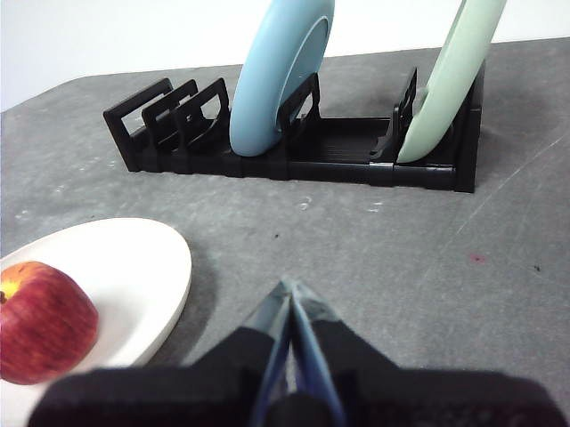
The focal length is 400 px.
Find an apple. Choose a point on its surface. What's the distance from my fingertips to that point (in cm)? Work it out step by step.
Where the fingertips would meet: pixel (291, 289), depth: about 13.4 cm
Apple: pixel (44, 323), depth: about 23.5 cm
Ahead = object depth - fingertip depth = 23.5 - 13.4 = 10.1 cm
Right of the fingertips: about -14.4 cm
Down from the fingertips: about 3.9 cm
Distance = sqrt(ahead^2 + right^2 + down^2) = sqrt(10.1^2 + (-14.4)^2 + 3.9^2) = 18.0 cm
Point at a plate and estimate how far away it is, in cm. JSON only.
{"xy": [134, 268], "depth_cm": 34.1}
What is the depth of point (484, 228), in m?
0.310
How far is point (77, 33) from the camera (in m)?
0.909
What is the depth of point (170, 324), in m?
0.268
